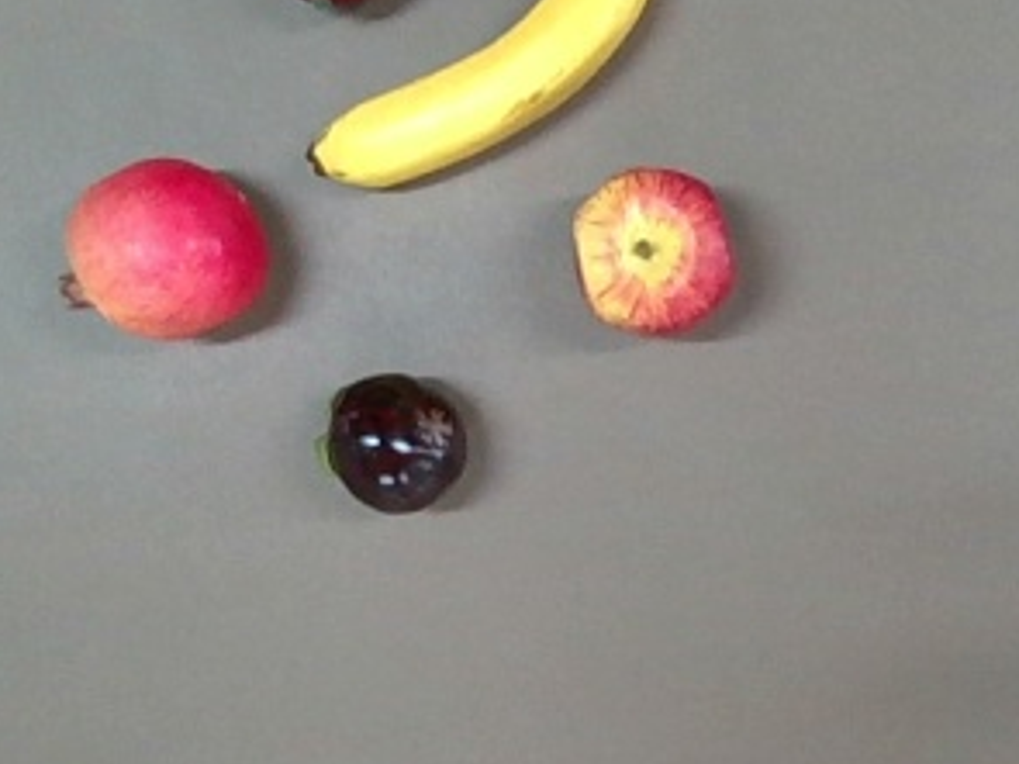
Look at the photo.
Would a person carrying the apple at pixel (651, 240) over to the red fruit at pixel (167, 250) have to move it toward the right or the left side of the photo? left
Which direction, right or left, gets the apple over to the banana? left
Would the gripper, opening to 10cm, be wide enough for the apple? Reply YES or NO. YES
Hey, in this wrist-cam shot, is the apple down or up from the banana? down
